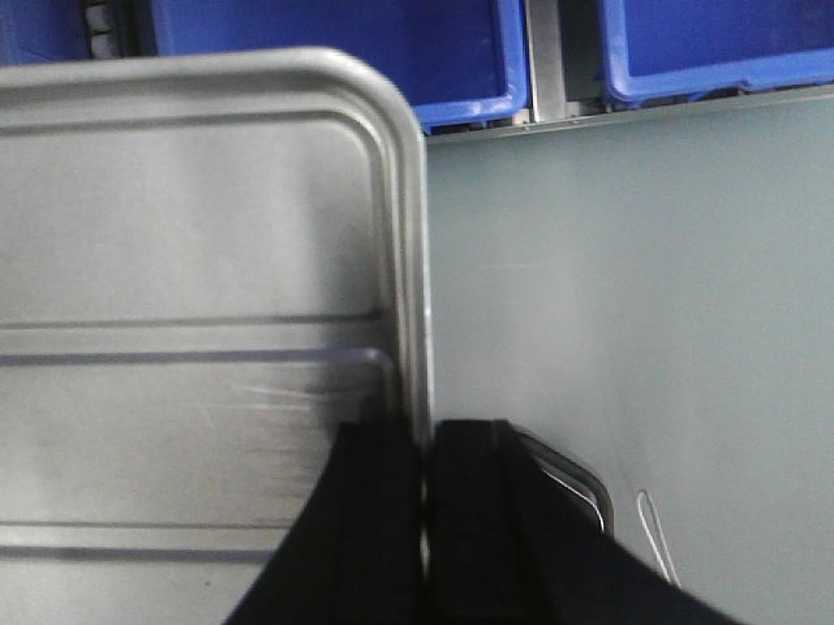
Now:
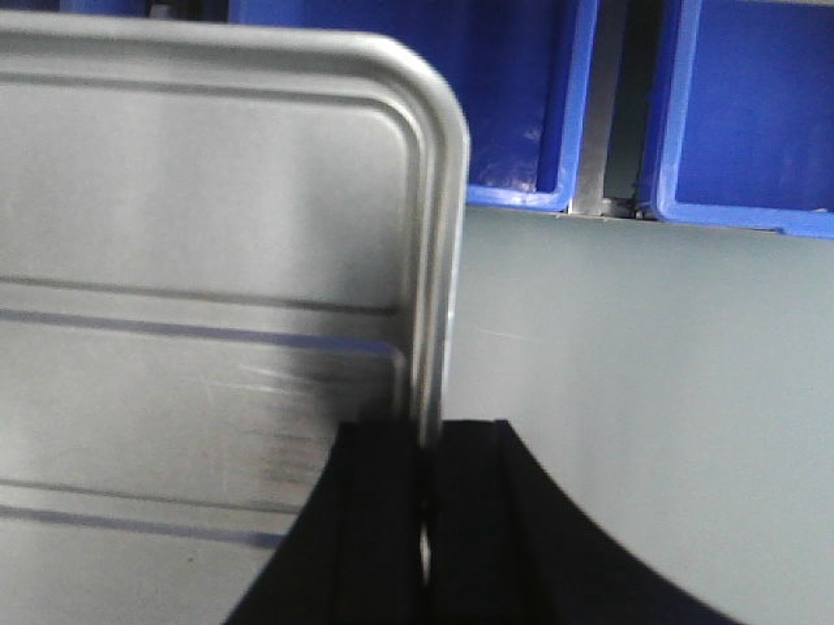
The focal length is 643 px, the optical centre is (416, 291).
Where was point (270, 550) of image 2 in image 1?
hidden
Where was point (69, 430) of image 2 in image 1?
[63, 465]
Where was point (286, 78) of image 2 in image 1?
[219, 58]
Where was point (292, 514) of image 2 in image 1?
hidden
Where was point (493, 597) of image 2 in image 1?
on the gripper
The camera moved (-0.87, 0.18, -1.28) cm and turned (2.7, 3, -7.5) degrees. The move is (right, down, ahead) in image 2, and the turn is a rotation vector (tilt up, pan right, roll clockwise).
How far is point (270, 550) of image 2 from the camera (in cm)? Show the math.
In image 1: hidden, so can't triangulate
Estimated depth ≈ 14.3 cm
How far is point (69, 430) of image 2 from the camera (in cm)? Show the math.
In image 1: (63, 465)
Lens distortion: small
With the camera's turn undone = (63, 465) rotated by (-2.7, -3, 7.5) degrees = (-10, 452)
Shift in x = -10 - 69 = -79 px
Pixels from centre = -10 - 416 = -426 px
Depth = (focal length · move right - pixels from centre · move ahead) / shift = (643 · (-0.87) - (-426) · (-1.28)) / (-79) = (-559.41 - 545.28) / (-79) = -1104.69 / (-79) = 14.0 cm
